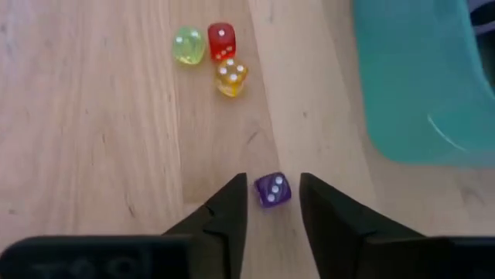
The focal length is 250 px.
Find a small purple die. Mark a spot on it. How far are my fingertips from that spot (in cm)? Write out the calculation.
Where the fingertips would meet: pixel (273, 184), depth ≈ 10.9 cm
Small purple die: pixel (272, 191), depth ≈ 11.5 cm
Forward = object depth - fingertip depth = 11.5 - 10.9 = 0.6 cm
Right of the fingertips ≈ 0.0 cm
Down from the fingertips ≈ 0.4 cm
Straight-line distance = sqrt(forward^2 + right^2 + down^2) = sqrt(0.6^2 + 0.0^2 + 0.4^2) = 0.7 cm
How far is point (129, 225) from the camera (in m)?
0.111
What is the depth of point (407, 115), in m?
0.106
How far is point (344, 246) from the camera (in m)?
0.065
